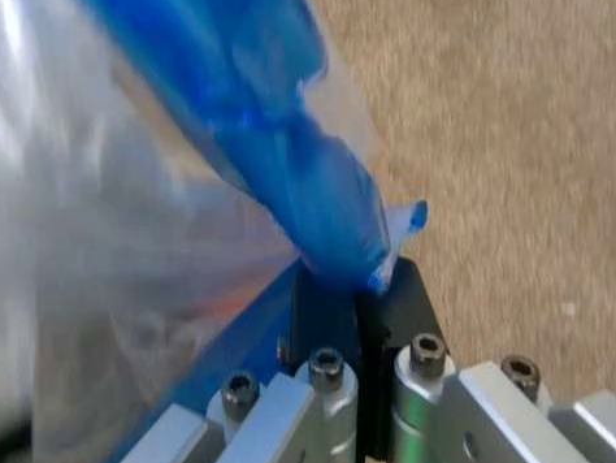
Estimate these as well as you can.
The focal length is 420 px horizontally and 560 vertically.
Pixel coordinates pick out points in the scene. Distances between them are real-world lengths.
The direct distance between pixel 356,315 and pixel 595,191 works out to 25.0 cm.
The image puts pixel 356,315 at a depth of 10.6 cm.
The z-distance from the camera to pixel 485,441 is 6.9 cm.
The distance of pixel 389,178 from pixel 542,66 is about 13.0 cm.
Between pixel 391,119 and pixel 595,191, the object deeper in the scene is pixel 391,119.
